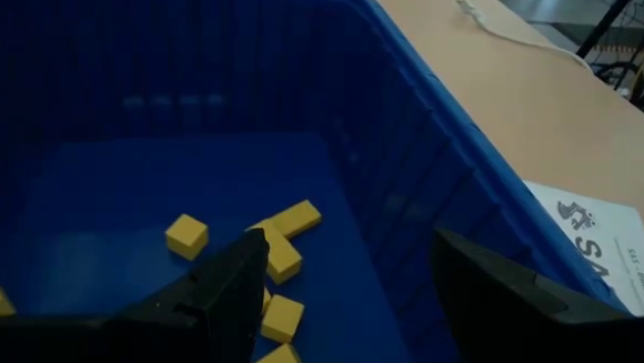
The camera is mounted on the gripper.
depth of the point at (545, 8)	3412 mm.
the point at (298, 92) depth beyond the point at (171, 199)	69 mm.
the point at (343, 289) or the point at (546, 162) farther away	The point at (546, 162).
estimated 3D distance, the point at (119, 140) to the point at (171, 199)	121 mm.
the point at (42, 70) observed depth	373 mm.
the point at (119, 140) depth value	458 mm.
